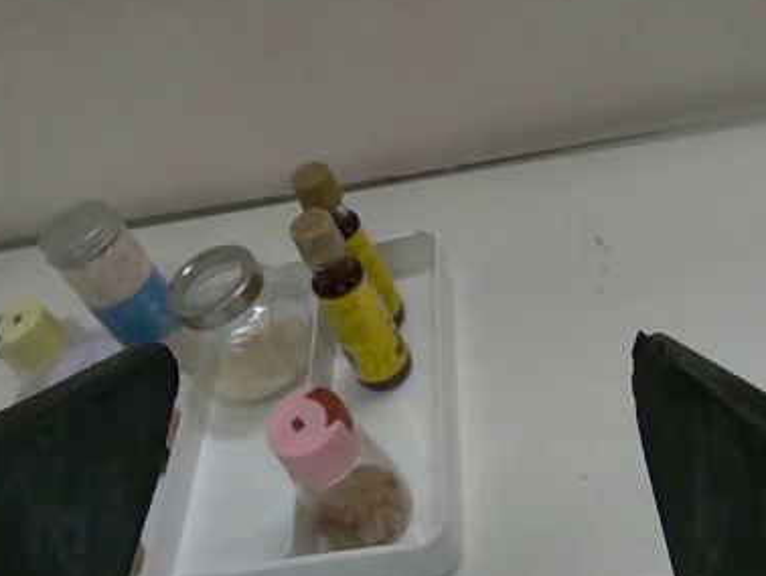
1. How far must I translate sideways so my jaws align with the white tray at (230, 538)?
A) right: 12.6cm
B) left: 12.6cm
B) left: 12.6cm
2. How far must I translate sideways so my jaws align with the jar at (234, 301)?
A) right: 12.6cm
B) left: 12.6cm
B) left: 12.6cm
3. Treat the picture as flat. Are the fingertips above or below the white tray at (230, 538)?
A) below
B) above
B) above
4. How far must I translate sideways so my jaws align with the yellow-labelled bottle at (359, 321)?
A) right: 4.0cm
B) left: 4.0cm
B) left: 4.0cm
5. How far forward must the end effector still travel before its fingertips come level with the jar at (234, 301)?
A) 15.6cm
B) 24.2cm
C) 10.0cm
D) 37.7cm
B) 24.2cm
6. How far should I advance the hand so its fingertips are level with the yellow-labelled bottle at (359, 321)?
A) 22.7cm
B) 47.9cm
A) 22.7cm
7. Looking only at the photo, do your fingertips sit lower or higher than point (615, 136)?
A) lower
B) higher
A) lower
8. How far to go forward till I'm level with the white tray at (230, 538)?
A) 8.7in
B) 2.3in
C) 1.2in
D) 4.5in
D) 4.5in
